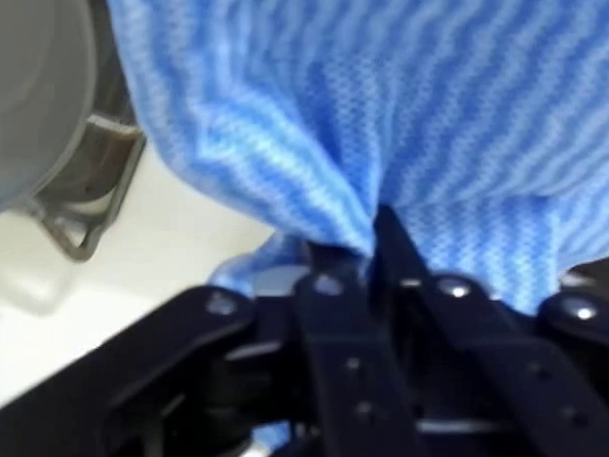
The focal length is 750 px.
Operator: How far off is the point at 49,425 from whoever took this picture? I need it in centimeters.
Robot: roughly 9.1 centimeters
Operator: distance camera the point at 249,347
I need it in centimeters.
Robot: roughly 11.9 centimeters
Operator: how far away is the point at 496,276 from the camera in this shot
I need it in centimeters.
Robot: roughly 16.9 centimeters
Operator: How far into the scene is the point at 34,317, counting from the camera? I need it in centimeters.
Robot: roughly 45.5 centimeters
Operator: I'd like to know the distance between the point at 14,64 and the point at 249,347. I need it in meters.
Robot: roughly 0.232 meters
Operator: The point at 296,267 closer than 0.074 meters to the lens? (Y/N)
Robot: N
